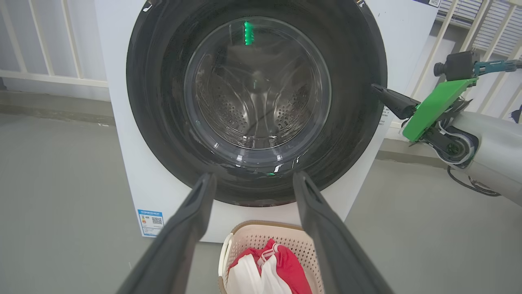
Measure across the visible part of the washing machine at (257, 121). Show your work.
Real size: about 59.5 cm
Edge pixels: (116, 121), (390, 121)
Apparent size = 390 - 116 = 274 px
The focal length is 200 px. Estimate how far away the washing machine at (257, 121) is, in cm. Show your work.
Distance = focal length * real size / apparent size = 200 * 59.5 / 274 = 43.4 cm
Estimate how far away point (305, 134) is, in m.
0.456
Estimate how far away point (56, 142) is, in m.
0.994
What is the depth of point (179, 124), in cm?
41.5
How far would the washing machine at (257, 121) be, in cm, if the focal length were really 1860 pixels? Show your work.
Distance = focal length * real size / apparent size = 1860 * 59.5 / 274 = 403.9 cm
